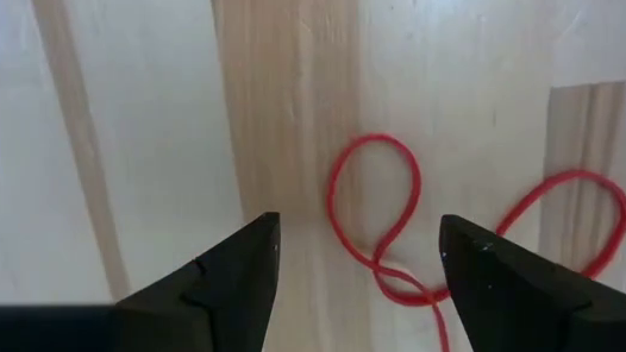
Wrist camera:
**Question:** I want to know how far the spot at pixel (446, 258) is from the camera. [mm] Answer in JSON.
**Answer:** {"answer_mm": 101}

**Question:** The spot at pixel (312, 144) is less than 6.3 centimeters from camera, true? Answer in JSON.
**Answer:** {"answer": false}

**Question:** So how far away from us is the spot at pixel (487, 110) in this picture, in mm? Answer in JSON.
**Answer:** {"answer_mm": 105}

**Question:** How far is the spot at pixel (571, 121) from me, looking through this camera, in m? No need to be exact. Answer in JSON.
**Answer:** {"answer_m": 0.11}

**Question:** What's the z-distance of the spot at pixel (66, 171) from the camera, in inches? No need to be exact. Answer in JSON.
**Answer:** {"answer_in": 4}

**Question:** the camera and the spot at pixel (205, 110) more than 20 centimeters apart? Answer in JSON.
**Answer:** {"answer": false}

